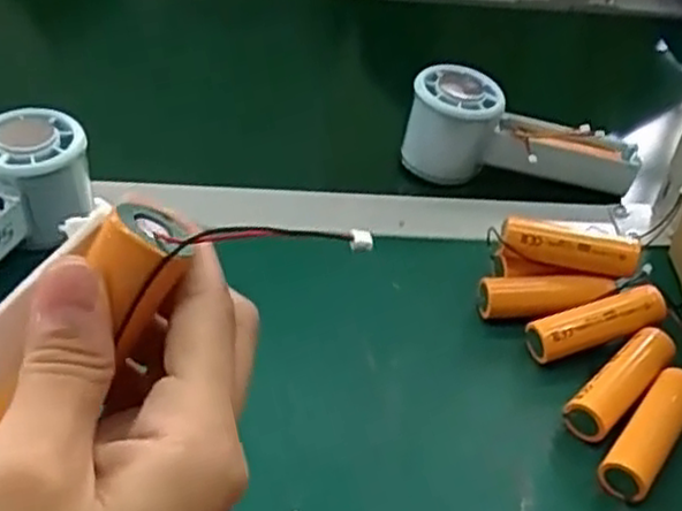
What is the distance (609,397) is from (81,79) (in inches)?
27.53

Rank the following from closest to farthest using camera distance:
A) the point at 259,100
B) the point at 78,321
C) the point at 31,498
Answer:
1. the point at 31,498
2. the point at 78,321
3. the point at 259,100

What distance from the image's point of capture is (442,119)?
1.680 feet

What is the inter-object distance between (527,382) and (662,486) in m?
0.079

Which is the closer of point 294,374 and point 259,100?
point 294,374

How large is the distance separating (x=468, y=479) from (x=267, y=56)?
60.6 cm

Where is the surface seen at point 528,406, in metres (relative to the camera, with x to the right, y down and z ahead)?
(0.092, 0.074, 0.406)

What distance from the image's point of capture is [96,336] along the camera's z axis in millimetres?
180

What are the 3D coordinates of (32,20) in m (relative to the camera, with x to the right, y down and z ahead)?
(-0.298, -0.228, 0.799)

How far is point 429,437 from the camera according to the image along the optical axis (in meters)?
0.385

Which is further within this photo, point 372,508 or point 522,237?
point 522,237

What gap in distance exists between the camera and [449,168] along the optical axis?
53.7cm

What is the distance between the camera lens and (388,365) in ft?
1.381

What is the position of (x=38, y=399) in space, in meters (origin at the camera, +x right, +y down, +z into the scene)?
(-0.062, 0.030, 0.170)

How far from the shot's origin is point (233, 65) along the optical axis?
0.870 m

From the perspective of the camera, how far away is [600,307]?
42.2cm

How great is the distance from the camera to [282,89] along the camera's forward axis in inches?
36.49

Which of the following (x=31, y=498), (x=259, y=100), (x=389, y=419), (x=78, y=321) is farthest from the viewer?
(x=259, y=100)

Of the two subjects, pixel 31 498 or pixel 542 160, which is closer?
pixel 31 498

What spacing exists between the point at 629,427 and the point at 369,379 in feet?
0.405

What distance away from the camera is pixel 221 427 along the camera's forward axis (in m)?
0.175

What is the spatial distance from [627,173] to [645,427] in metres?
0.201

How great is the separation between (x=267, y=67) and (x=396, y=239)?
0.456m
